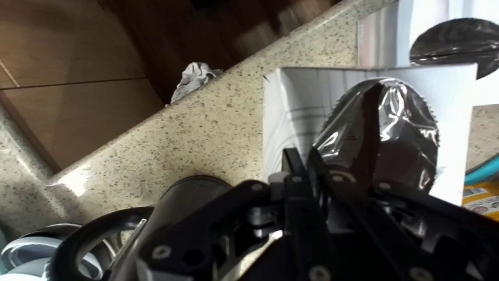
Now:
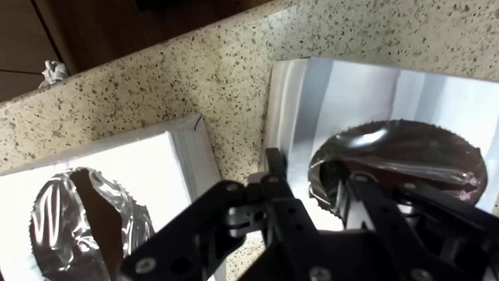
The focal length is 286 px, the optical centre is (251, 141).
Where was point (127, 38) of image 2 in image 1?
[188, 38]
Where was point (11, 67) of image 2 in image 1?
[116, 79]
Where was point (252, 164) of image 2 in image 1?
hidden
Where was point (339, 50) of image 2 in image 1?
hidden
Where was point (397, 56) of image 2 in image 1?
hidden
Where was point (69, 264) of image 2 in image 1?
hidden
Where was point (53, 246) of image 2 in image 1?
hidden
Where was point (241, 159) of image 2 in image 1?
hidden
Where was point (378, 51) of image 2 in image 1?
hidden
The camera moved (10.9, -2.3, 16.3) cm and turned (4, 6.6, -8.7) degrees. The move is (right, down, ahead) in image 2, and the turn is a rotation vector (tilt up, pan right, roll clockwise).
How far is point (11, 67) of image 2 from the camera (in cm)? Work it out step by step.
In image 1: (116, 79)
Lens distortion: small
Without the rotation = (116, 79) rotated by (-4, -6.6, 8.7) degrees = (86, 73)
Disparity in x = 86 - 11 = 75 px
Pixels from centre = 86 - 251 = -165 px
Depth = (focal length · move right - pixels from centre · move ahead) / disparity = (286 · 10.9 - (-165) · 16.3) / 75 = (3117.4 - (-2689.5)) / 75 = 5806.9 / 75 = 77.4 cm
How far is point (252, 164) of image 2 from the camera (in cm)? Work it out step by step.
In image 1: hidden, so can't triangulate
Estimated depth ≈ 29.5 cm
